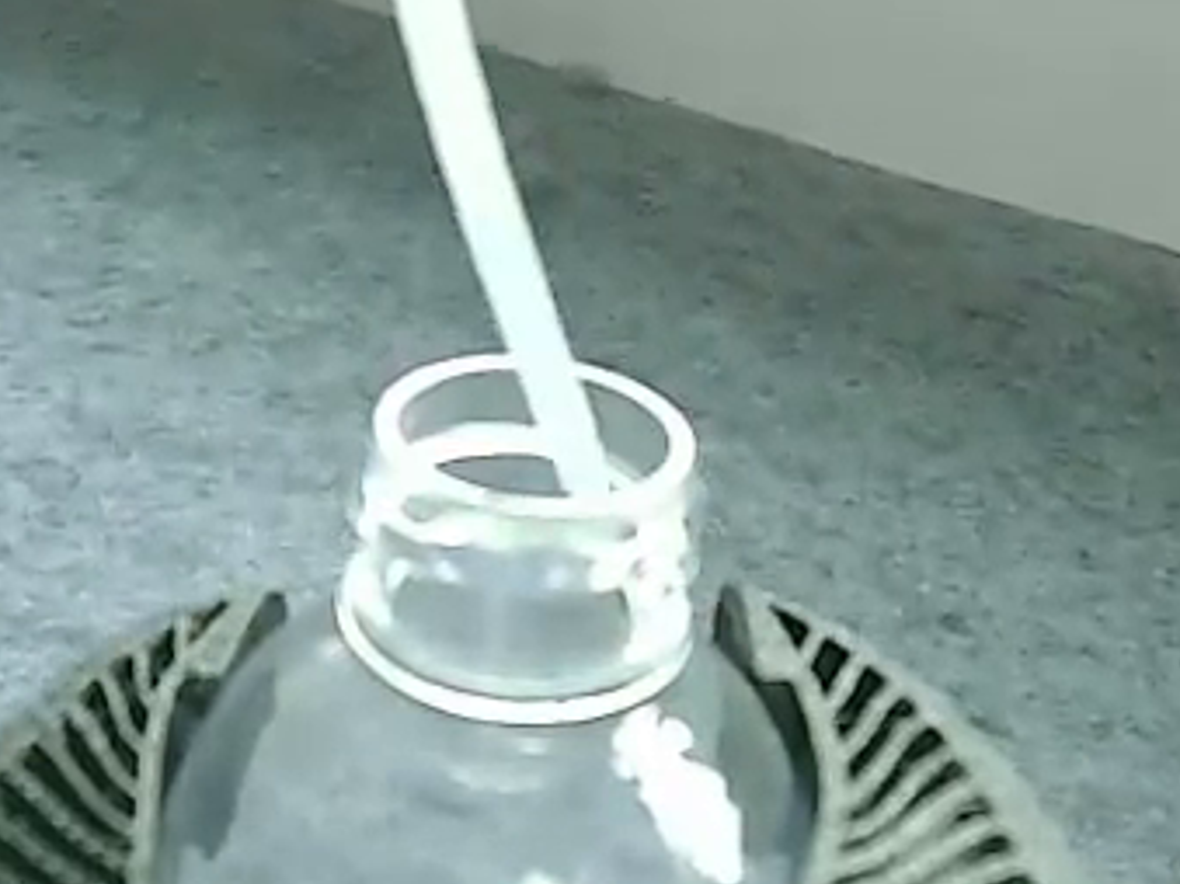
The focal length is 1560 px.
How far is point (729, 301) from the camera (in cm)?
41.6
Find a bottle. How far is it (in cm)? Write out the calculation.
Location: (485, 819)
Opposite edges: (186, 756), (784, 756)
Size in pixels = 784 - 186 = 598 px
Real size ~ 4.0 cm
Distance = focal length * real size / size in pixels = 1560 * 4.0 / 598 = 10.4 cm
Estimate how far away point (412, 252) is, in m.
0.425
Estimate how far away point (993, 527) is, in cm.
34.5
